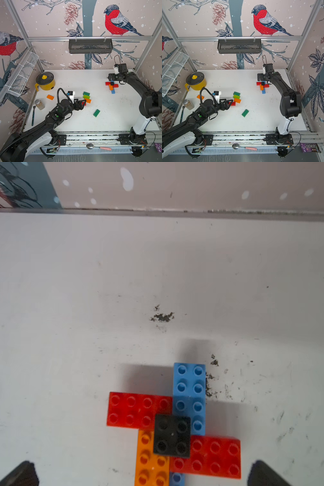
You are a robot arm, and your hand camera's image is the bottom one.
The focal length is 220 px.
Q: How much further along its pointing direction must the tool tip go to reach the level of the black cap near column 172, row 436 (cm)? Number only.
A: 7.3
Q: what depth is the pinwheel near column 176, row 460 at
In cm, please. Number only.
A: 19.7
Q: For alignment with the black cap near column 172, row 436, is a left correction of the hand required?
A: No.
